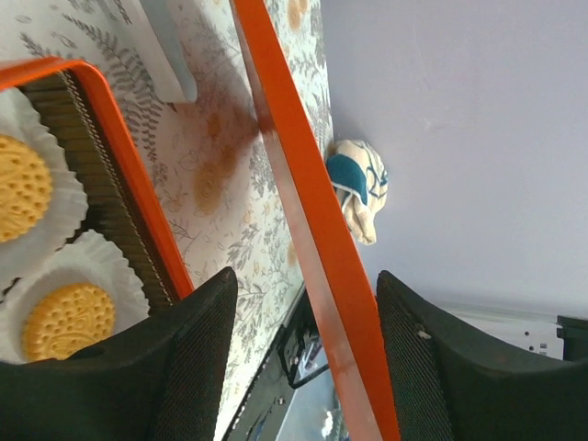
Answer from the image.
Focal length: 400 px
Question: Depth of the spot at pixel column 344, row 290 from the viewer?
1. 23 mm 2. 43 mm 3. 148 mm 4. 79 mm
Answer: 3. 148 mm

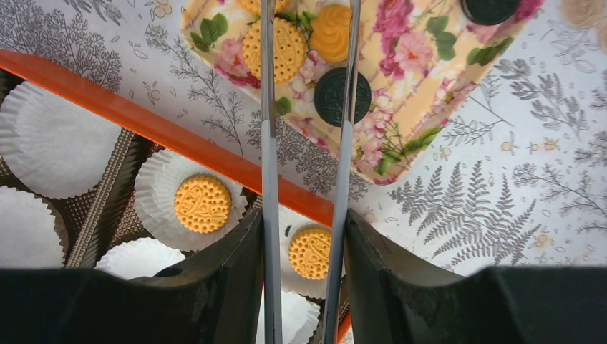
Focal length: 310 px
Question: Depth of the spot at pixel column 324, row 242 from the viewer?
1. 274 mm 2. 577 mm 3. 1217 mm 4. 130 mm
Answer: 1. 274 mm

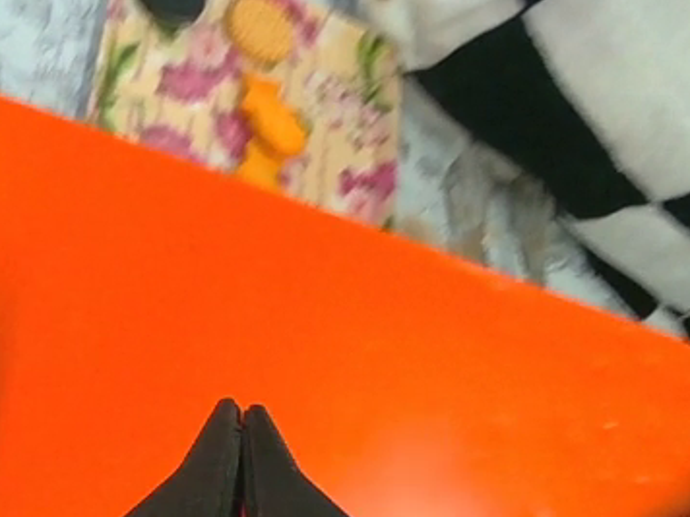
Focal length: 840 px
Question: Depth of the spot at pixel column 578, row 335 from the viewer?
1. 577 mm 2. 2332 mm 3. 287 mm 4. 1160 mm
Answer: 3. 287 mm

